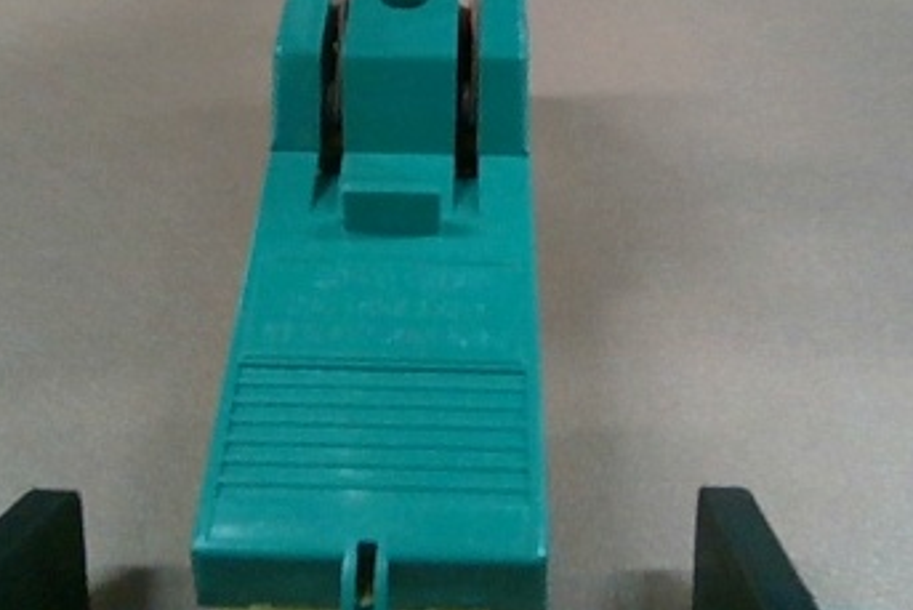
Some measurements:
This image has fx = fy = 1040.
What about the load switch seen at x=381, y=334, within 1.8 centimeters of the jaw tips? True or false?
False
